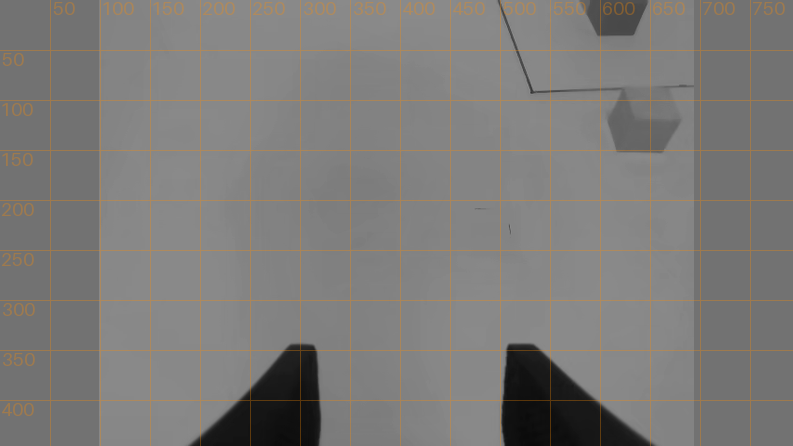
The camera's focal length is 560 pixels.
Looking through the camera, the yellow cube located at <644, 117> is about 386 mm away.
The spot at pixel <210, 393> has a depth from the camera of 283 mm.
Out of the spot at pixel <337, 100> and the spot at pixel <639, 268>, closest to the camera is the spot at pixel <639, 268>.
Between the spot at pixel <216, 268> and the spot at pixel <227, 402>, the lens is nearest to the spot at pixel <227, 402>.
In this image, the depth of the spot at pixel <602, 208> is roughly 370 mm.
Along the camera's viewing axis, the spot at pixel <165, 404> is 279 mm out.
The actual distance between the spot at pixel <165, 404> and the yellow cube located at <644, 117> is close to 340 mm.
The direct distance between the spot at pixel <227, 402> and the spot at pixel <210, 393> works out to 10 mm.
